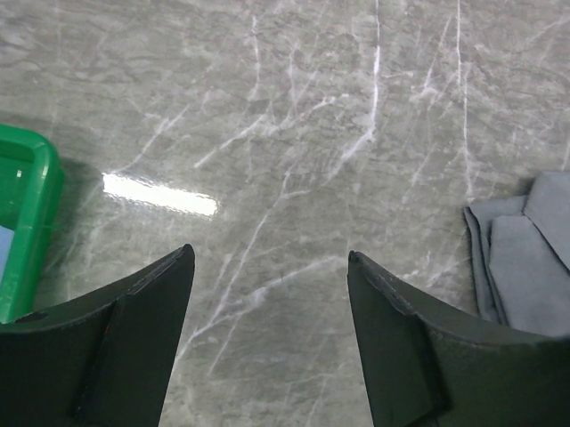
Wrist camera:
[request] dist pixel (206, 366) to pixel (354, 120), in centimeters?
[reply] 27.2 cm.
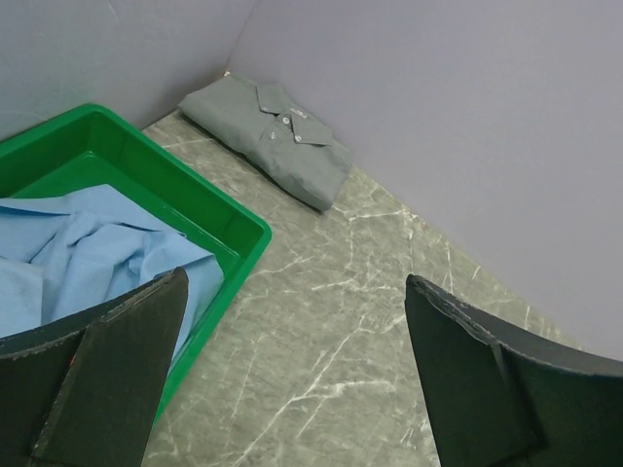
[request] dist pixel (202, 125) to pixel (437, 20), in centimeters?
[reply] 39.4 cm.
